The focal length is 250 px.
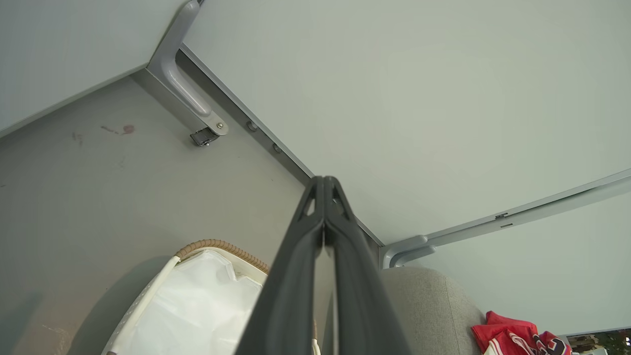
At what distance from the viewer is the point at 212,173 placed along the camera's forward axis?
0.609 m

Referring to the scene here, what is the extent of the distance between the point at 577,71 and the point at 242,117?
820 millimetres

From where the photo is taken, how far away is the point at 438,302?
54.4 centimetres

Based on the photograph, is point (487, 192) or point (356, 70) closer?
point (356, 70)

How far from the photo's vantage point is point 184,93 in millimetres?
528

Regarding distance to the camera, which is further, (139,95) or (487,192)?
(487,192)

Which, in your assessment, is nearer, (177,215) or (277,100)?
(177,215)

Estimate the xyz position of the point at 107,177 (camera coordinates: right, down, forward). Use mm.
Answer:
(-381, 0, 439)

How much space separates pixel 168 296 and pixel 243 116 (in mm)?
549

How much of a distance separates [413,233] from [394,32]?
668 mm

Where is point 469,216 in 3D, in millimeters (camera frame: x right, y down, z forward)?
(500, 124, 782)

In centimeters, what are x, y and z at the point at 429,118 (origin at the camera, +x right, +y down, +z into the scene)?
(28.4, -14.8, 59.8)

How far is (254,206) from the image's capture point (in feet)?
2.186

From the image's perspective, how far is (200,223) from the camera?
538 millimetres

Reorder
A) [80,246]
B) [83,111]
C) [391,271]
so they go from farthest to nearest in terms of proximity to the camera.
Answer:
1. [391,271]
2. [83,111]
3. [80,246]

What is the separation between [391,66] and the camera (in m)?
0.537

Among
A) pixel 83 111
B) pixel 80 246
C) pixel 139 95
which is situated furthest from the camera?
pixel 139 95

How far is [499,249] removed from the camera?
85.4 cm

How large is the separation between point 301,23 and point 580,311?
5.271 ft

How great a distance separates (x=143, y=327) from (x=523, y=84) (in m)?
0.811

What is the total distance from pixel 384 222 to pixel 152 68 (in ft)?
2.620

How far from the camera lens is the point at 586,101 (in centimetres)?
48.4

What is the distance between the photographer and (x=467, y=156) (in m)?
0.646
